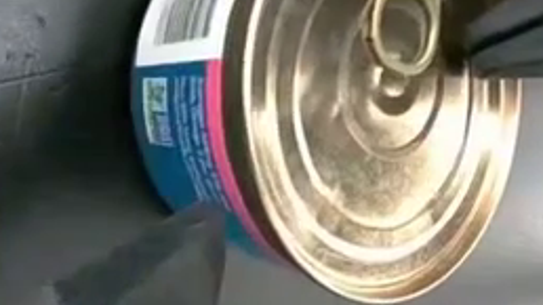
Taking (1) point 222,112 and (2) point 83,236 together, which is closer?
(1) point 222,112

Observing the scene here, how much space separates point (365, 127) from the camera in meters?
0.141

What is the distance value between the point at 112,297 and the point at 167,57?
7.0 centimetres

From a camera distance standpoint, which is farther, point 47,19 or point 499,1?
point 499,1

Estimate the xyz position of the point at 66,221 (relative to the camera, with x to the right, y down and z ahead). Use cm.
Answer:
(-4.1, 1.4, 14.6)

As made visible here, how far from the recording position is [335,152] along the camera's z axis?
13.6cm

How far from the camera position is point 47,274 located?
0.145 metres

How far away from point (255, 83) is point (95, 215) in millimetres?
51

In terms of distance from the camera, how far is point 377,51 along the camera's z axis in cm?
13.7

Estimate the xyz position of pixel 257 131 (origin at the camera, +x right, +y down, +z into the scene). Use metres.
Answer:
(-0.002, -0.004, 0.122)

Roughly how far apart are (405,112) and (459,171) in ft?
0.075

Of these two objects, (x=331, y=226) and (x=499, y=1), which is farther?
(x=499, y=1)

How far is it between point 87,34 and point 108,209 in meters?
0.037

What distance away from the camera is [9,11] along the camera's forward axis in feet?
0.440

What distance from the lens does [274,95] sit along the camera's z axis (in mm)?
125

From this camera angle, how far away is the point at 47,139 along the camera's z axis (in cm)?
14.1

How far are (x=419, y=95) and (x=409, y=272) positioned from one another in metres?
0.039

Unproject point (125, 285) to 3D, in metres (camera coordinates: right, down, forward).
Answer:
(-0.015, 0.014, 0.077)

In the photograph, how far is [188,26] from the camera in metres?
0.132

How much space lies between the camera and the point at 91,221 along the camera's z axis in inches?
5.86

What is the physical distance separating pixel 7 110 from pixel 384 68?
7.5 cm
